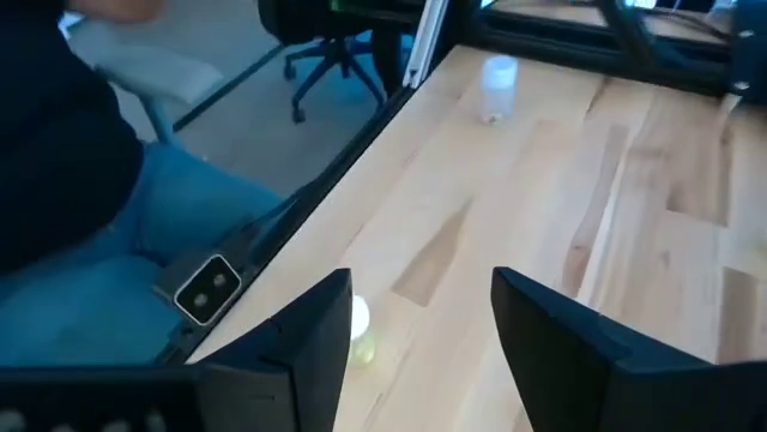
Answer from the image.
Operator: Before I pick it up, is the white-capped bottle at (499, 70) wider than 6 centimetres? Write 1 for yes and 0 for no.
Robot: 0
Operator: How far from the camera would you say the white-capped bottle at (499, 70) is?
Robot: 36.3 centimetres
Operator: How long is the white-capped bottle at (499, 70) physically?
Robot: 6.4 centimetres
